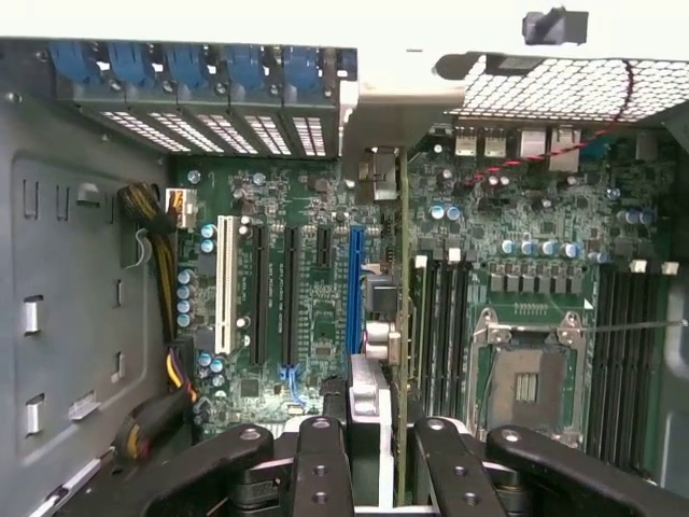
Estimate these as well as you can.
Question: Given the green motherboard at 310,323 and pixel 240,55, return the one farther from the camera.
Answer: The green motherboard at 310,323.

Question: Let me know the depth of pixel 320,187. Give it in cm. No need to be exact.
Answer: 27 cm.

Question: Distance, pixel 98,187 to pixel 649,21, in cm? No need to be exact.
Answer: 22 cm.

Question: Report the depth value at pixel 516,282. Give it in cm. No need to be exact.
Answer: 27 cm.

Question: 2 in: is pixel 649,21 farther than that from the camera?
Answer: Yes.

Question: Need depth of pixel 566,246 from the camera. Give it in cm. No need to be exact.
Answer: 27 cm.

